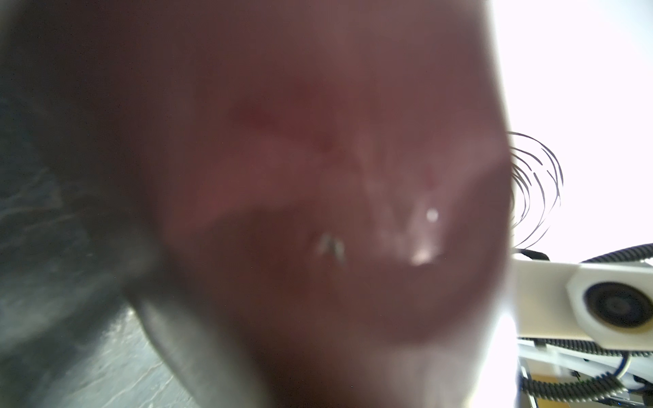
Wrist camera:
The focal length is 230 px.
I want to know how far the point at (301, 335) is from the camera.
97 mm
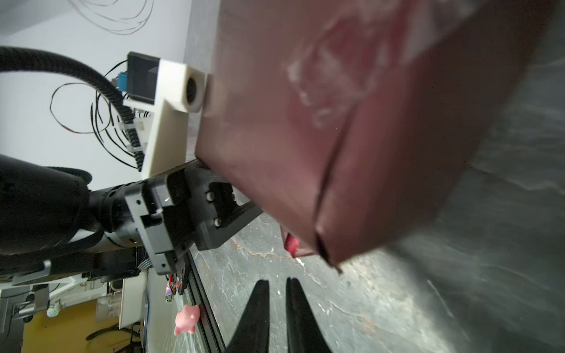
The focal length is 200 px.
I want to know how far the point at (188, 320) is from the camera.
304 mm
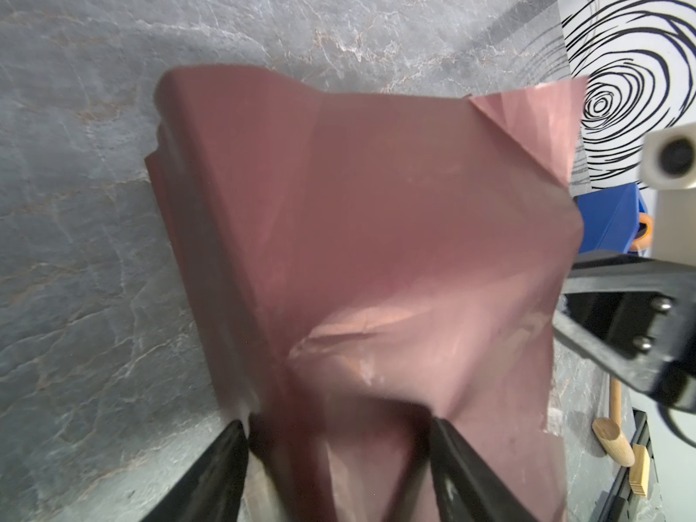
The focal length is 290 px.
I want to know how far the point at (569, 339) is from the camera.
164 mm
